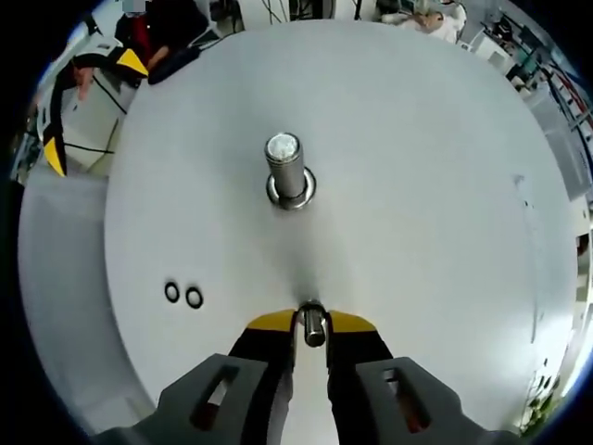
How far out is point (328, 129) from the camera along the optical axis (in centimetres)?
16.6

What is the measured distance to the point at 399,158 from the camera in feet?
0.522

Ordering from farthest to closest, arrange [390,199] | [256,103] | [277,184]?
1. [256,103]
2. [390,199]
3. [277,184]

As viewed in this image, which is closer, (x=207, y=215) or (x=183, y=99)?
(x=207, y=215)

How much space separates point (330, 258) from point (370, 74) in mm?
232

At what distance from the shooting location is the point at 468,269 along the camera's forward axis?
0.137 m

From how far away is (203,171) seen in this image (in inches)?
6.34

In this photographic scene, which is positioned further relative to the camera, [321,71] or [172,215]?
[321,71]

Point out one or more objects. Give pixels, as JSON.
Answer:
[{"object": "small bolt", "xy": [315, 332]}]

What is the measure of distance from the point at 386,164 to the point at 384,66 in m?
0.182

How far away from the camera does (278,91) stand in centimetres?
17.9

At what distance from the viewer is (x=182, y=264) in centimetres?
14.4

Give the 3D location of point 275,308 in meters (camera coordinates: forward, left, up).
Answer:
(0.137, 0.020, -0.060)

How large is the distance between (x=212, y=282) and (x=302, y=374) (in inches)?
4.07

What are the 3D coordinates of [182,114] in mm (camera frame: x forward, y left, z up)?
(180, 149, 139)

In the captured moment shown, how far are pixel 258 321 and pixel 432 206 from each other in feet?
0.542

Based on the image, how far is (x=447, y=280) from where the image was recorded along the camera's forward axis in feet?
0.446

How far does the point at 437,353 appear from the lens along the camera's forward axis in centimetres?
12.2
